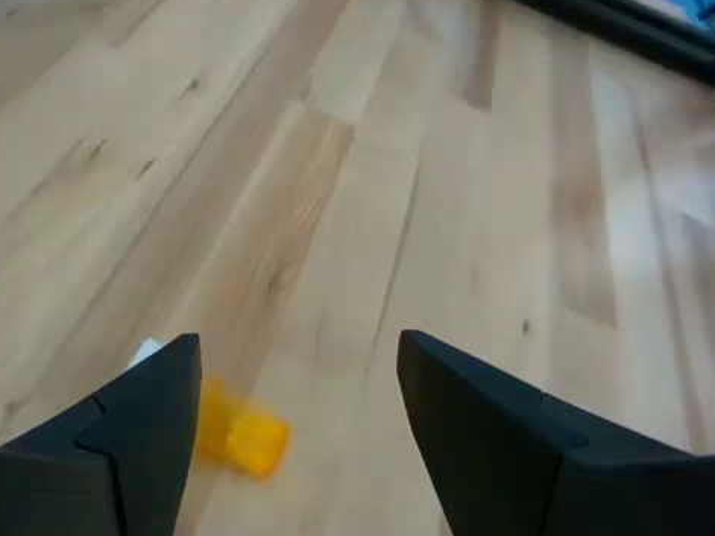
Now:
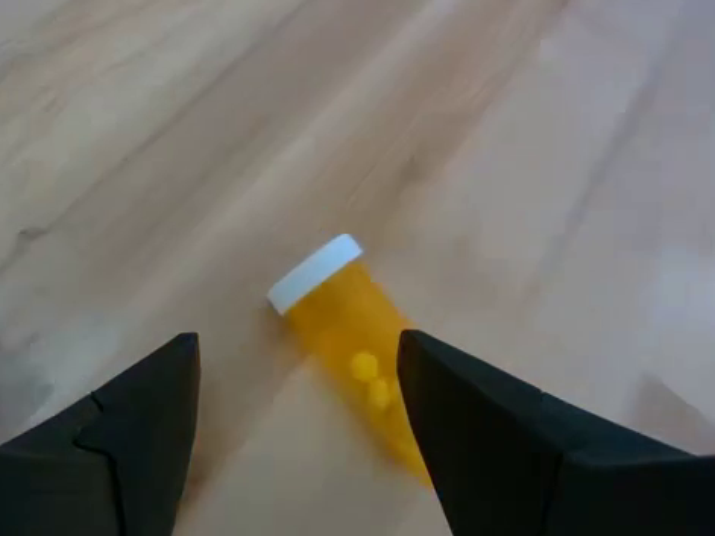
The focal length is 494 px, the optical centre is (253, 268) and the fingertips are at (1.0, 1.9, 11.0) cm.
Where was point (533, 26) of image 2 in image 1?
[335, 159]
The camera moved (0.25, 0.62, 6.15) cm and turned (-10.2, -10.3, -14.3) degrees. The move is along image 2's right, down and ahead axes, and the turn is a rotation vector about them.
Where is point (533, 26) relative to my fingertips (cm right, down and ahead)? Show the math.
Match in image 1: (335, 159)
Lens distortion: small
With the camera's turn undone = (335, 159) rotated by (10.2, 10.3, 14.3) degrees = (476, 93)
Parallax in y = 93 - 26 = 67 px
Pixels from centre = 93 - 268 = -175 px
Depth = (focal length * move down - pixels from centre * move ahead) / parallax = (494 * 0.62 - (-175) * 6.15) / 67 = (306.28 - (-1076.25)) / 67 = 1382.53 / 67 = 20.6 cm
Right of the camera ~ 11.8 cm
Down from the camera ~ -10.3 cm
From the fingertips = (right, down, depth) - fingertips = (11.8, -10.3, 20.6) - (1.0, 1.9, 11.0) = (10.8, -12.2, 9.6) cm
Between the fingers? no
